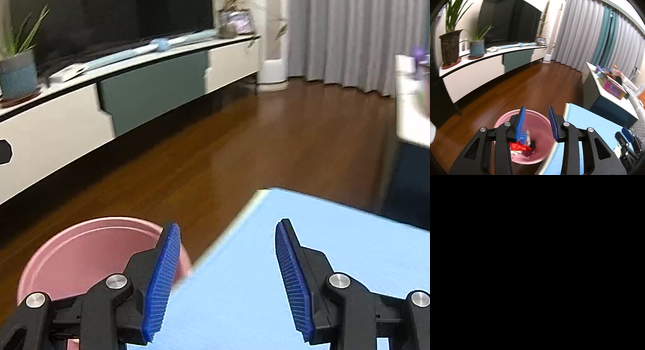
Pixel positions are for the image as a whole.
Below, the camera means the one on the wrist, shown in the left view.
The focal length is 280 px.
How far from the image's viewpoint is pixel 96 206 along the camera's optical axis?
898 millimetres

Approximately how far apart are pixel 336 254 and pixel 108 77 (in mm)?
833

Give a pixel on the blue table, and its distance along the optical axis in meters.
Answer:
(365, 273), 0.273 meters

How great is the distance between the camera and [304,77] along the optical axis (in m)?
2.184

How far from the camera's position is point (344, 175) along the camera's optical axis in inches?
39.02

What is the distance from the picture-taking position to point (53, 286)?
0.370 m

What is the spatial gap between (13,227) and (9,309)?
1.142 ft

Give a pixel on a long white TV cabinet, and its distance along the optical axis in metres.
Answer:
(44, 144), 0.711 metres

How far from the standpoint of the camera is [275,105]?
163.7 centimetres

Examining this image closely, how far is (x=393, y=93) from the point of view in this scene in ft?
5.789

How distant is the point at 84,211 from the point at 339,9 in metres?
2.122

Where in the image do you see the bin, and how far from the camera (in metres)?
[76,249], 0.414 metres

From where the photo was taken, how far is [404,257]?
281mm

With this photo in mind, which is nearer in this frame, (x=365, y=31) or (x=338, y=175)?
(x=338, y=175)

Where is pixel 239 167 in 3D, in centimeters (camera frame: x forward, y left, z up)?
(106.9, -9.2, 2.6)

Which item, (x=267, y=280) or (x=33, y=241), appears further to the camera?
(x=33, y=241)

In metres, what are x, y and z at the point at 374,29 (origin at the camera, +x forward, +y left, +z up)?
(1.629, -1.171, 1.065)

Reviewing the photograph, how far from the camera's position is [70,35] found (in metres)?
0.818

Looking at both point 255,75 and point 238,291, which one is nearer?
point 238,291

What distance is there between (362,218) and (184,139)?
102.8 centimetres
